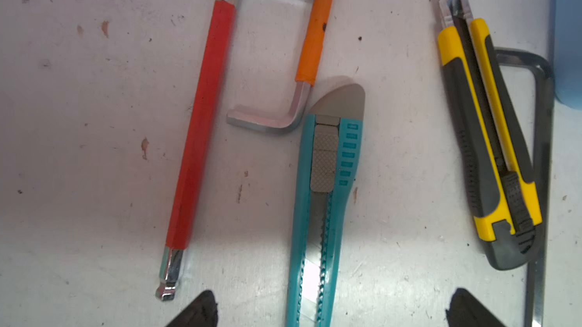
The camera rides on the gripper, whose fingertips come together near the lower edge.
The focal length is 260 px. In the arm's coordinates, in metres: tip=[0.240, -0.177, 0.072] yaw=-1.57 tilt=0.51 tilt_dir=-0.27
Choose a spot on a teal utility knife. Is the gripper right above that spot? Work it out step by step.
Teal utility knife: at (331, 134)
Going straight down, the gripper lands at: (313, 256)
Gap right in the image ≈ 0.010 m
Gap up in the image ≈ 0.064 m
Image right, in the arm's axes = (cos(yaw), sin(yaw)) = (cos(-1.57), sin(-1.57)) = (0.001, -1.000)
Image up, in the arm's axes = (-sin(yaw), cos(yaw)) = (1.000, 0.001)
Move = gap right × image right + gap up × image up = 0.010 × (0.001, -1.000) + 0.064 × (1.000, 0.001) = (0.064, -0.010) m
New position = tip + move = (0.240, -0.177) + (0.064, -0.010) = (0.304, -0.187) m
Distance to move = √(0.064² + (-0.010)²) = 0.065 m
Lined up (within 0.02 m)? 0.065 ≥ 0.02, so no
